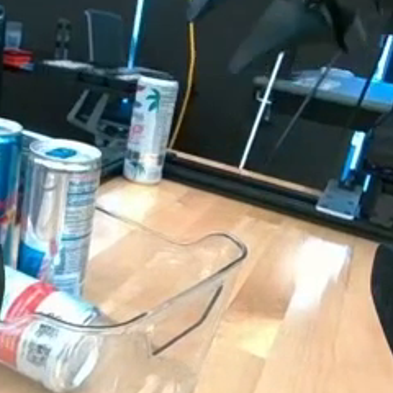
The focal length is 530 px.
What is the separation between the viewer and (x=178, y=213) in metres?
0.688

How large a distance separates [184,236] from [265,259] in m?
0.096

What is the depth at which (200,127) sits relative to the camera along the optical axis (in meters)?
2.798

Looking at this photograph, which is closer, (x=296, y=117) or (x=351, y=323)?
(x=351, y=323)

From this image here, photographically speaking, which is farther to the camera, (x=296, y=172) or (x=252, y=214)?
(x=296, y=172)

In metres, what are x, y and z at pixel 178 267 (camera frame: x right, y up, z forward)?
(-0.021, -0.072, 0.546)

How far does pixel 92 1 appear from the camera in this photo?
273.3 cm

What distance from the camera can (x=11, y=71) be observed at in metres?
2.422

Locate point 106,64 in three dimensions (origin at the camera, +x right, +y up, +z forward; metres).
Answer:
(-0.485, 0.710, 2.796)

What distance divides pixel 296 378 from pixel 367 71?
929 mm

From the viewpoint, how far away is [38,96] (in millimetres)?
2942

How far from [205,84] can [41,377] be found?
2529 millimetres

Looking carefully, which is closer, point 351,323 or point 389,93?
point 351,323

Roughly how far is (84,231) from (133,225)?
0.742 feet

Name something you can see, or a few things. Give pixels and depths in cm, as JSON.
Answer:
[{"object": "white-and-teal can", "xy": [153, 123], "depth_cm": 73.8}]

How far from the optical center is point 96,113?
3070mm

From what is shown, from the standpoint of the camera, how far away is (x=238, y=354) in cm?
43.6

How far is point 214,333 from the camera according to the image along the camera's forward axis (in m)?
0.457
